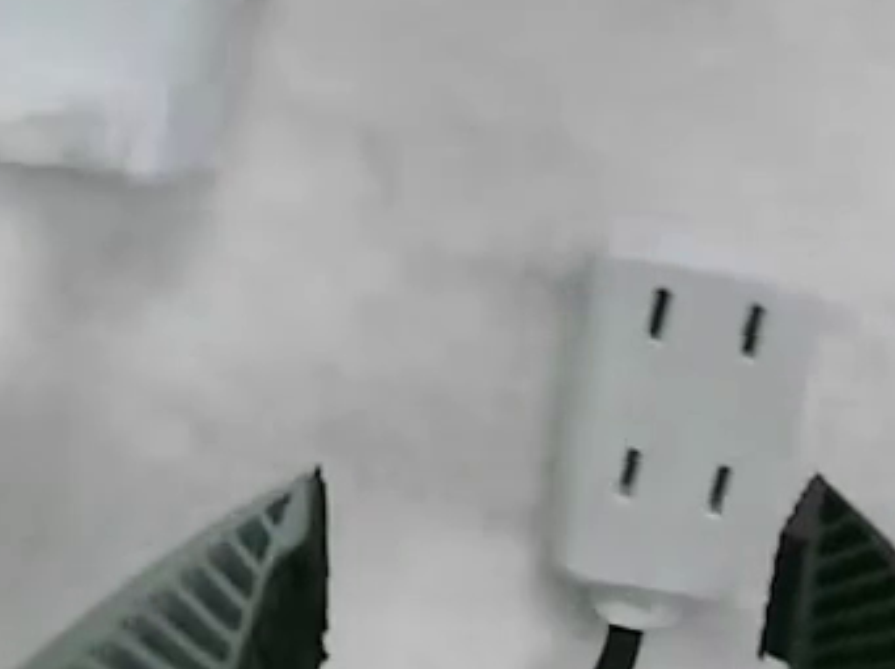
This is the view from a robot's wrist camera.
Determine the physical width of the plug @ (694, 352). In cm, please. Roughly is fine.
It's about 3 cm across.
